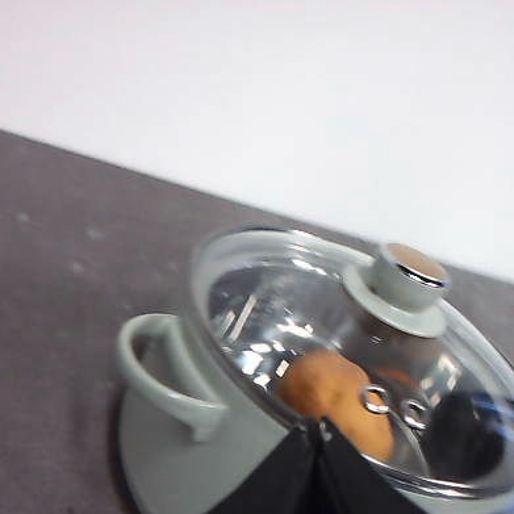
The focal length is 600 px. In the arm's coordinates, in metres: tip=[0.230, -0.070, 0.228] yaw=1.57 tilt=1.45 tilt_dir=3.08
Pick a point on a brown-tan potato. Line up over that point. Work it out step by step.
Brown-tan potato: at (333, 387)
Going straight down, the gripper lands: below the image
Gap right in the image ≈ 0.065 m
Gap up in the image ≈ 0.203 m
Image right, in the arm's axes = (cos(yaw), sin(yaw)) = (cos(1.57), sin(1.57)) = (0.001, 1.000)
Image up, in the arm's axes = (-sin(yaw), cos(yaw)) = (-1.000, 0.001)
Move = gap right × image right + gap up × image up = 0.065 × (0.001, 1.000) + 0.203 × (-1.000, 0.001) = (-0.203, 0.065) m
Target = tip + move = (0.230, -0.070) + (-0.203, 0.065) = (0.027, -0.005) m
Length of the move = √((-0.203)² + 0.065²) = 0.213 m
Lined up already (within 0.02 m)? 0.213 ≥ 0.02, so no
